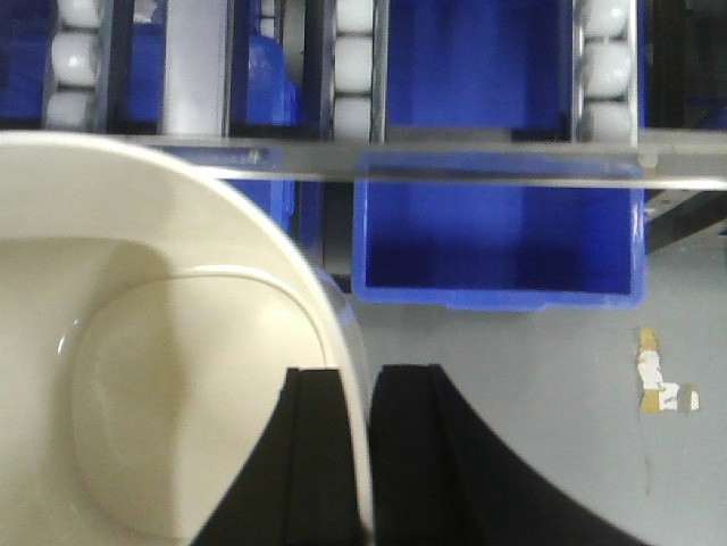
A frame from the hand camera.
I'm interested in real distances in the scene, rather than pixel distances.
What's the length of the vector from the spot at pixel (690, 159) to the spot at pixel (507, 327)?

roughly 0.661 m

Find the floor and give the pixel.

(511, 420)

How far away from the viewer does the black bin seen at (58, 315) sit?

I can't find the black bin in this picture.

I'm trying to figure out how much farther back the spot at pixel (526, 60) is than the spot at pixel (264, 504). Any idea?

0.813 m behind.

